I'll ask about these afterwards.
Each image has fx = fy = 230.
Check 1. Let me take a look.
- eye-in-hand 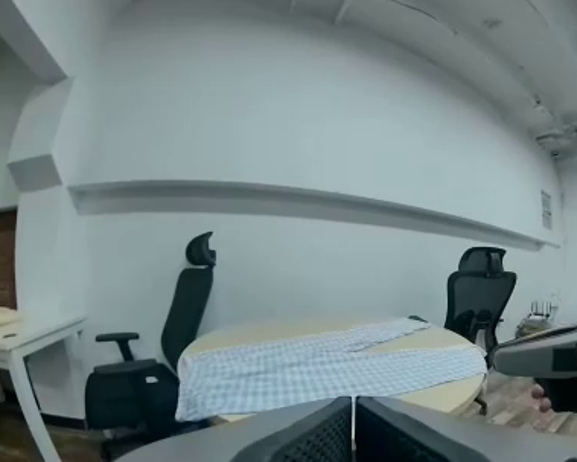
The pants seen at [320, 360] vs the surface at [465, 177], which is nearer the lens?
pants seen at [320, 360]

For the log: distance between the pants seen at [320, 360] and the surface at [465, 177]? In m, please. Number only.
2.1

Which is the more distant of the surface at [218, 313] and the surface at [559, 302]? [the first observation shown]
surface at [559, 302]

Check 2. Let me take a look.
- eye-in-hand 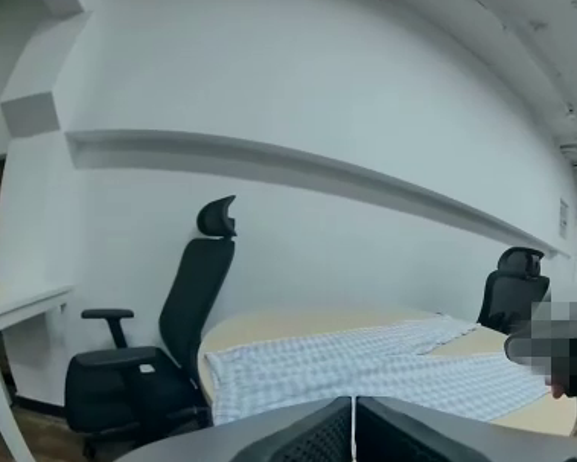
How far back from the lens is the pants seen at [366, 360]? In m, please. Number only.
0.4

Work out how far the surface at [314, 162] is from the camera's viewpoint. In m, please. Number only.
1.3

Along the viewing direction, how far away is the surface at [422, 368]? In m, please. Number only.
0.4

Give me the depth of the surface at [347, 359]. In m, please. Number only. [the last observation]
0.4

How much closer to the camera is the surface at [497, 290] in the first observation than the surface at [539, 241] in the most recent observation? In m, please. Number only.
0.8

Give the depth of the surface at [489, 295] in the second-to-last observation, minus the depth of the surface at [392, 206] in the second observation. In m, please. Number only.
-0.5

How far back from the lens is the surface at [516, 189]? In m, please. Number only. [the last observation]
1.6

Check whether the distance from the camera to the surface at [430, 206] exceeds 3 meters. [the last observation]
no

